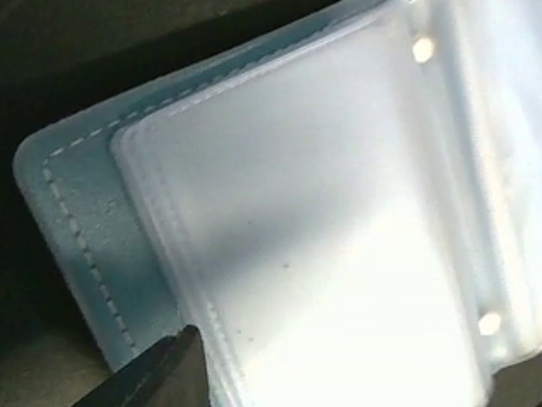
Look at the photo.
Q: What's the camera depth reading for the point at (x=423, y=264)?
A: 13.8 centimeters
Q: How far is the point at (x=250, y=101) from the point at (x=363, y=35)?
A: 2.6 centimeters
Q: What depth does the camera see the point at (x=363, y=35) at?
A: 11.9 centimeters
